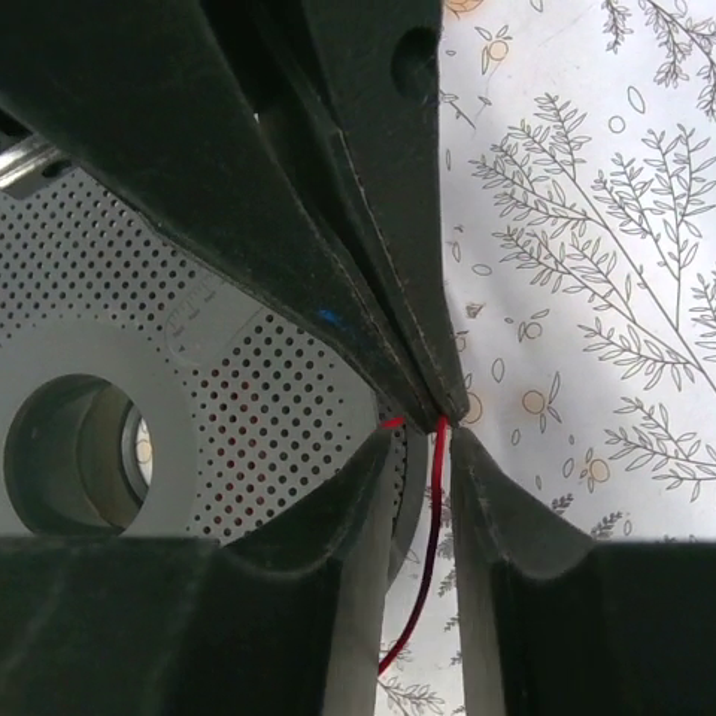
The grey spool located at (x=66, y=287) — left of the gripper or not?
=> yes
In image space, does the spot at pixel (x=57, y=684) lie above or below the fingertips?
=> below
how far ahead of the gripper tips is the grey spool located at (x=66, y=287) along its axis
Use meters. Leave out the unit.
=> 0.054
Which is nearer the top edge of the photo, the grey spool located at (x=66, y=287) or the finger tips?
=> the grey spool located at (x=66, y=287)
